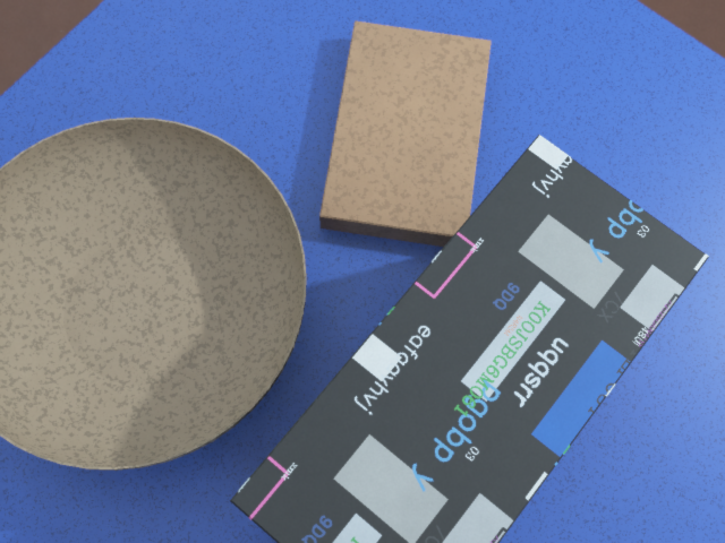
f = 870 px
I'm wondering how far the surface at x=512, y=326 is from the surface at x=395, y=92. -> 21.8 centimetres
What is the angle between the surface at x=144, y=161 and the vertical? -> 48°
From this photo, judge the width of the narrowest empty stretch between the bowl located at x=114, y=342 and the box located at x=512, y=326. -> 3.3 centimetres
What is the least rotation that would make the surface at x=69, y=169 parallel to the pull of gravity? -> 40°
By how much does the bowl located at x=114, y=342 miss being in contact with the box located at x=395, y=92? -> 2.6 centimetres
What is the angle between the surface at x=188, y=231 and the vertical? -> 67°
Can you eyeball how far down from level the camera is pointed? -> 72°
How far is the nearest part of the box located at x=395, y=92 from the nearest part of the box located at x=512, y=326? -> 0.8 centimetres
